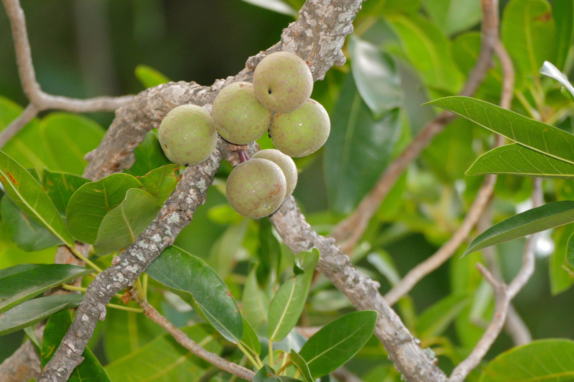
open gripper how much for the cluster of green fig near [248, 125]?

4.5cm

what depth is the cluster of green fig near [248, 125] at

18.8cm

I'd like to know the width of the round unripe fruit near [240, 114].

1.8cm

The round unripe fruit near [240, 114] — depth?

18.5cm

